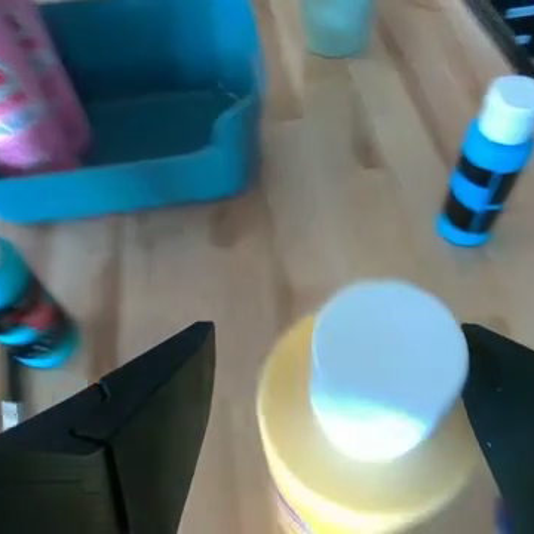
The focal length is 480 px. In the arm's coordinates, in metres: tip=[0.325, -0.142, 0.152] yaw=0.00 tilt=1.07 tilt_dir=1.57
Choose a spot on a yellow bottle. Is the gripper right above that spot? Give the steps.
Yellow bottle: pixel (367, 399)
Spot straight below the gripper: (336, 354)
Offset right in the image ≈ 0.001 m
Offset up in the image ≈ -0.023 m
Image right, in the arm's axes = (cos(yaw), sin(yaw)) = (cos(0.00), sin(0.00)) = (1.000, 0.000)
Image up, in the arm's axes = (-sin(yaw), cos(yaw)) = (0.000, 1.000)
Move = offset right × image right + offset up × image up = 0.001 × (1.000, 0.000) + (-0.023) × (0.000, 1.000) = (0.001, -0.023) m
Target = tip + move = (0.325, -0.142) + (0.001, -0.023) = (0.326, -0.165) m
Length of the move = √(0.001² + (-0.023)²) = 0.023 m
Lined up (within 0.02 m)? 0.023 ≥ 0.02, so no
